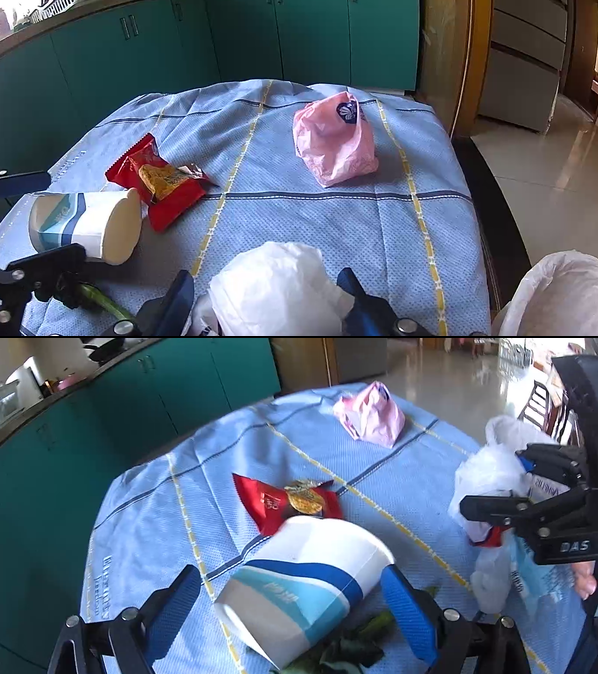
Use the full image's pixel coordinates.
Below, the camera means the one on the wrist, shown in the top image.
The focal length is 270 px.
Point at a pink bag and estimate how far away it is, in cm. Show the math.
Pixel: (333, 141)
Endpoints: (320, 99), (346, 180)
Span in the image = √((346 − 320)² + (180 − 99)²) = 85 px
Actual span ≈ 6.6 cm
Distance from the camera = focal length × actual span / span in the image = 270 × 6.6 / 85 = 21.0 cm
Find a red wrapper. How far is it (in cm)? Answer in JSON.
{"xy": [158, 184], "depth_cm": 20.6}
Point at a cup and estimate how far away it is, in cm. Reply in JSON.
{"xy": [87, 223], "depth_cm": 14.4}
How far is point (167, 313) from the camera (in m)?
0.083
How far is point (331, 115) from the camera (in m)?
0.191
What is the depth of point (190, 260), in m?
0.179
